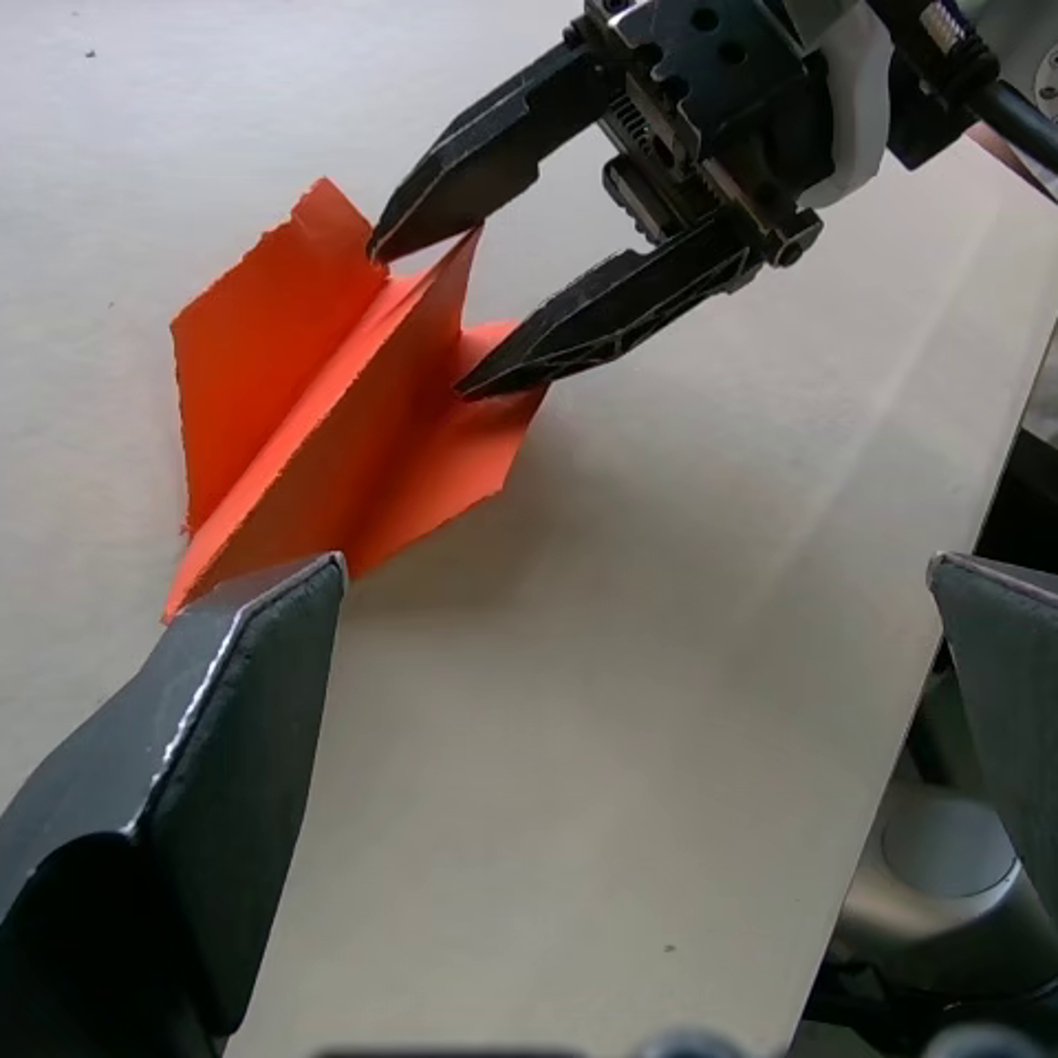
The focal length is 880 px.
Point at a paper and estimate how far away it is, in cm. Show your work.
Pixel: (331, 439)
Edge pixels: (181, 398), (536, 408)
Size in the image = √((536 − 181)² + (408 − 398)²) = 355 px
Actual size ≈ 7.8 cm
Depth = focal length × actual size / size in the image = 880 × 7.8 / 355 = 19.3 cm
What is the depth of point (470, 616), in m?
0.200
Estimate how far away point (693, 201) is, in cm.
20.6
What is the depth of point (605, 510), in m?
0.238
